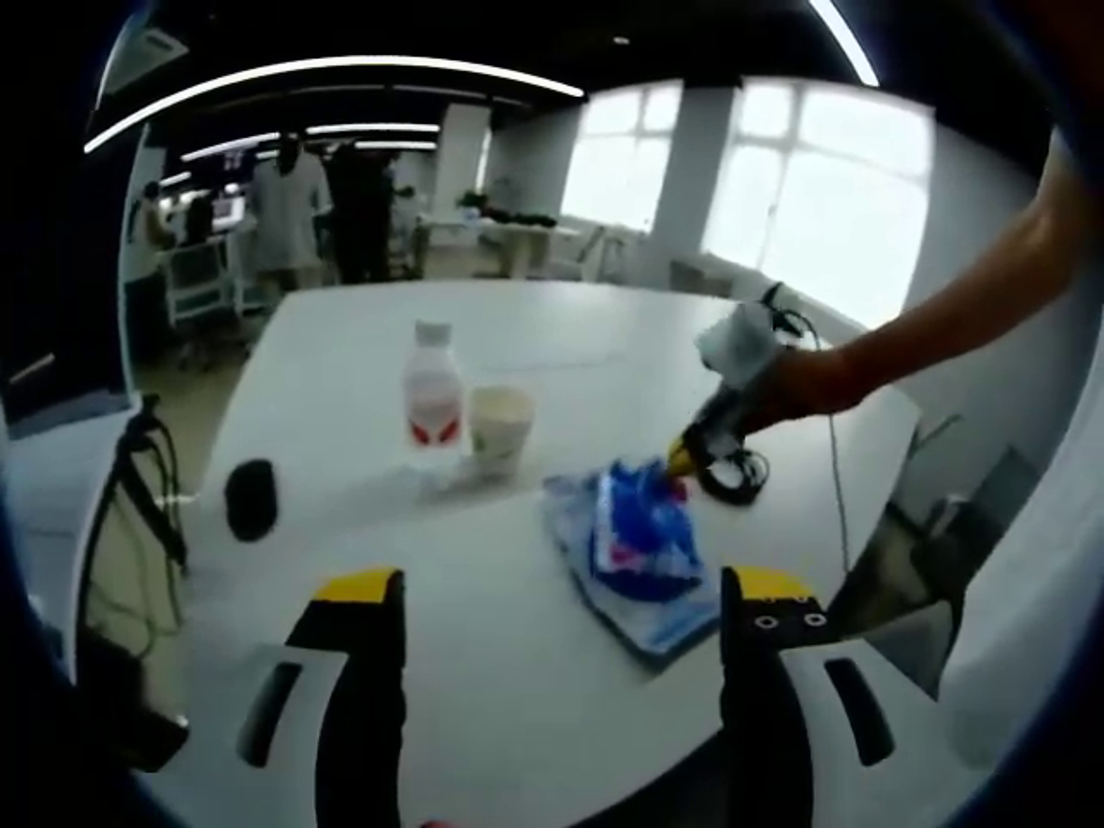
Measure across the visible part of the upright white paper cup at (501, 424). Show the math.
Physical size ≈ 9.2 cm
Opposite edges: (501, 385), (501, 471)
Size in the image = 471 - 385 = 86 px
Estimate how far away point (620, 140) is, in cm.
326.3
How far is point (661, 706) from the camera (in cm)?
20.8
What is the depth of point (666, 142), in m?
2.777
